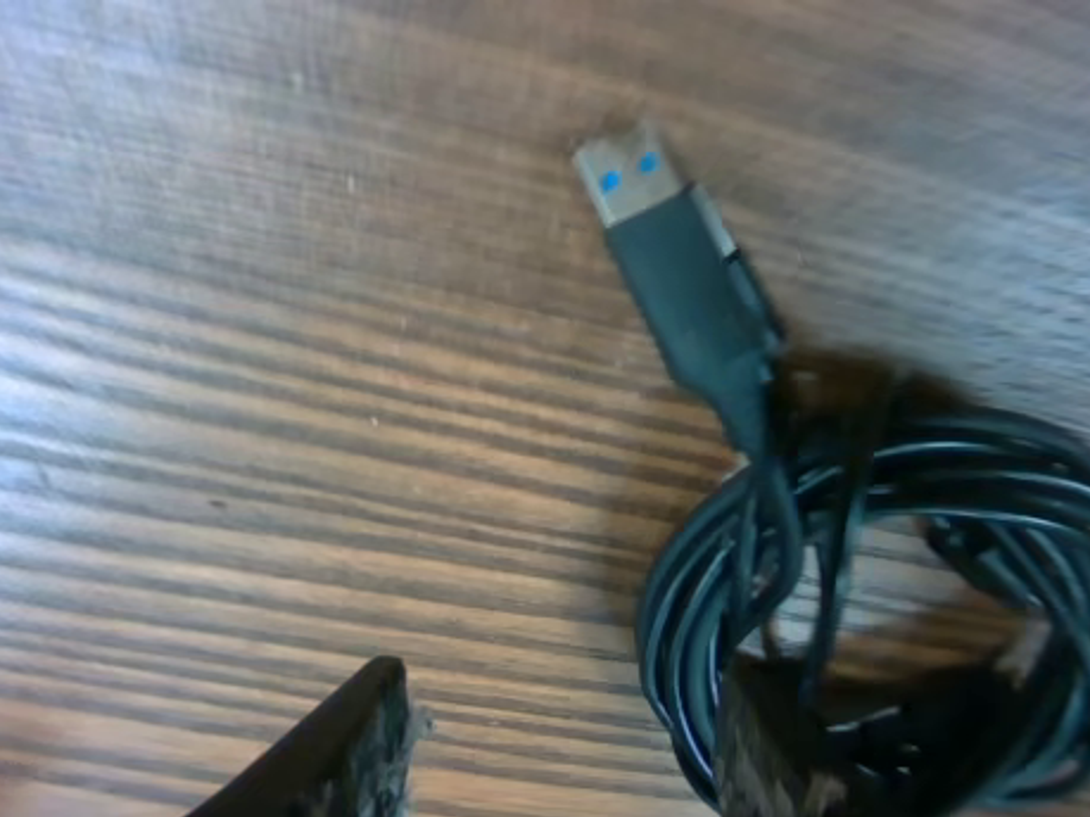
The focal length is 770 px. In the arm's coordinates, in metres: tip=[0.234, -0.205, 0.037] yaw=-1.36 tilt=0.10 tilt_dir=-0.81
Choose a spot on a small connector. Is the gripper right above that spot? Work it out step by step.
Small connector: pixel (677, 257)
Spot straight below the gripper: (543, 510)
Error right in the picture ≈ 0.021 m
Error up in the picture ≈ 0.046 m
Picture right, in the arm's axes = (cos(yaw), sin(yaw)) = (cos(-1.36), sin(-1.36)) = (0.209, -0.978)
Picture up, in the arm's axes = (-sin(yaw), cos(yaw)) = (0.978, 0.209)
Move = error right × picture right + error up × picture up = 0.021 × (0.209, -0.978) + 0.046 × (0.978, 0.209) = (0.049, -0.011) m
Target = tip + move = (0.234, -0.205) + (0.049, -0.011) = (0.283, -0.216) m
Distance to move = √(0.049² + (-0.011)²) = 0.050 m
Lined up (within 0.02 m)? 0.050 ≥ 0.02, so no
